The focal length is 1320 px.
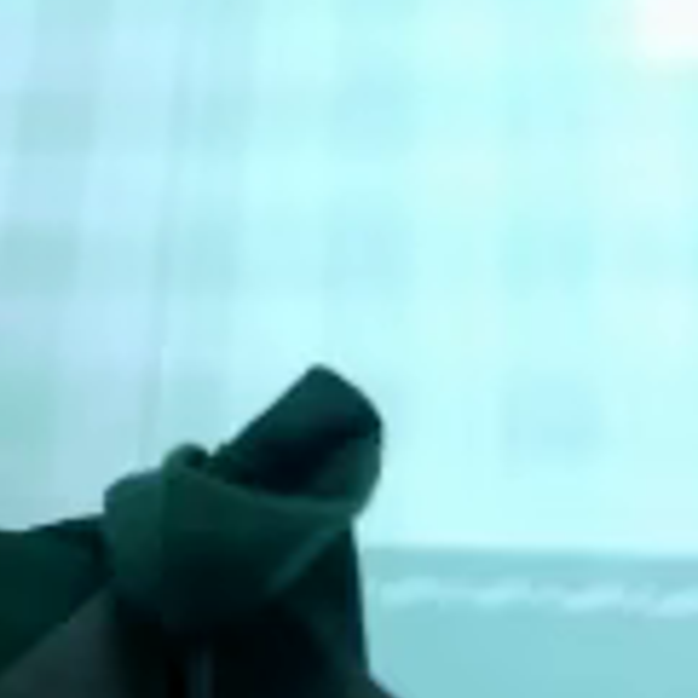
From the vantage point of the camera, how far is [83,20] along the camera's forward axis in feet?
2.132

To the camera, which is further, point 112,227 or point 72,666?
point 112,227

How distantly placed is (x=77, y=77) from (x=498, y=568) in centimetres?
30.8

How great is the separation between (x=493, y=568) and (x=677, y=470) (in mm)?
82

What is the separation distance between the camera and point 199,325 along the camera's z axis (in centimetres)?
58.6

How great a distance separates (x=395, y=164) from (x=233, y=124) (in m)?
0.079

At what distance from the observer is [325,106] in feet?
2.035

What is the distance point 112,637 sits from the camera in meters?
0.155

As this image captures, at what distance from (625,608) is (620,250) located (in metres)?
0.151

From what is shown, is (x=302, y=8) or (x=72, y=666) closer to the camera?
(x=72, y=666)

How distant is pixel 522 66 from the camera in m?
0.619

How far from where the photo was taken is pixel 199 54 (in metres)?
0.637

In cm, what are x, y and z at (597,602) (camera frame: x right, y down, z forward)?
(9.5, 9.8, 53.1)

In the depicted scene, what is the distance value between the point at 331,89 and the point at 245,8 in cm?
6.5

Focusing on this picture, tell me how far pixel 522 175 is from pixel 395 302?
8.1 centimetres

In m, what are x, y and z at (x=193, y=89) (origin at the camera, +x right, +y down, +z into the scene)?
(-0.074, -0.125, 0.630)

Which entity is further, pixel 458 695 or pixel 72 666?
pixel 458 695

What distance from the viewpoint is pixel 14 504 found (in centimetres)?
56.5

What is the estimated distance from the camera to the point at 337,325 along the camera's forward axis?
0.581 meters

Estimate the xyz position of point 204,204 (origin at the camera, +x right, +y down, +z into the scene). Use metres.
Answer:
(-0.066, -0.067, 0.606)

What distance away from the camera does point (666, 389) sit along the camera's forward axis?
558mm
